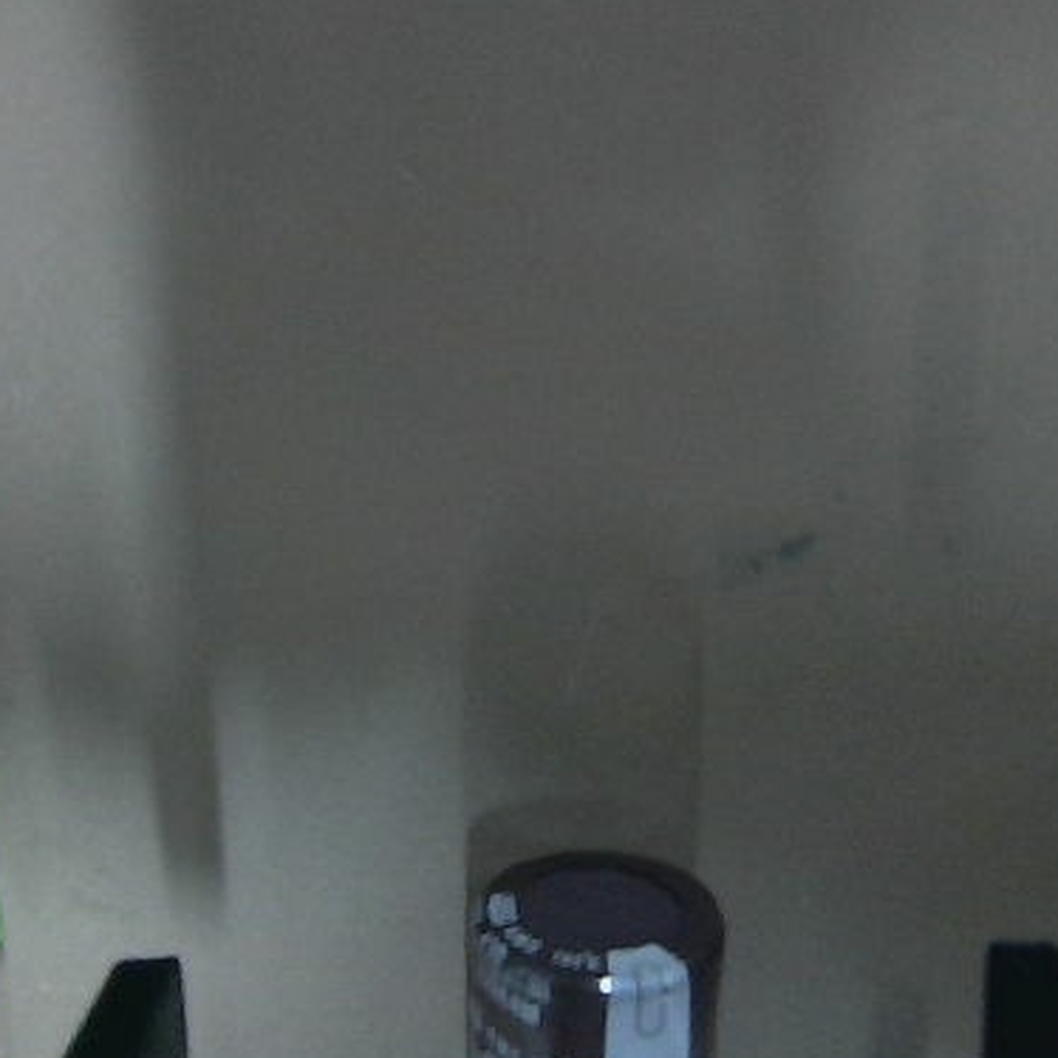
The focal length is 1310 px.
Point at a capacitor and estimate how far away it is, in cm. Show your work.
Pixel: (592, 943)
Opposite edges: (468, 1018), (714, 1018)
Apparent span = 714 - 468 = 246 px
Actual span ≈ 2.9 cm
Depth = focal length * actual span / apparent span = 1310 * 2.9 / 246 = 15.4 cm
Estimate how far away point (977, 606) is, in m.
0.163
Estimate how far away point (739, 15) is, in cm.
14.6
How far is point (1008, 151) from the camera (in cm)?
15.0
